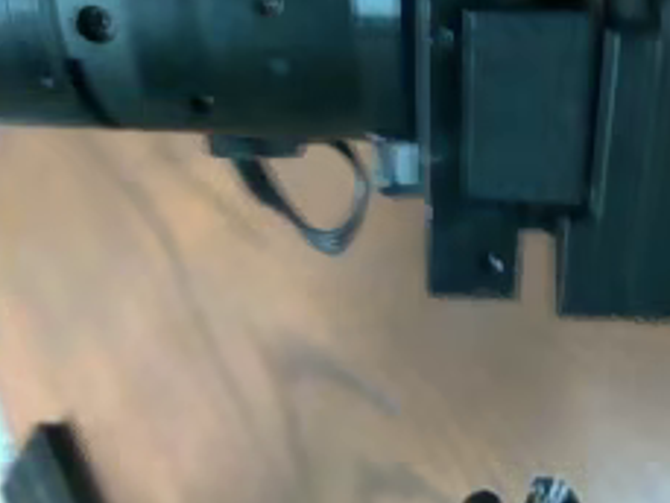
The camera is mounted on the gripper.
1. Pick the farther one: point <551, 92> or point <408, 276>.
I think point <408, 276>.
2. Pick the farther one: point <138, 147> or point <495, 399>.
I think point <138, 147>.
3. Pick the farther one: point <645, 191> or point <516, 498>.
I think point <516, 498>.
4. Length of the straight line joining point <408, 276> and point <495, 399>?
It's about 83 mm.
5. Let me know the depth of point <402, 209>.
I'd say 483 mm.
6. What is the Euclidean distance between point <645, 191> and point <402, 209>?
My estimate is 369 mm.
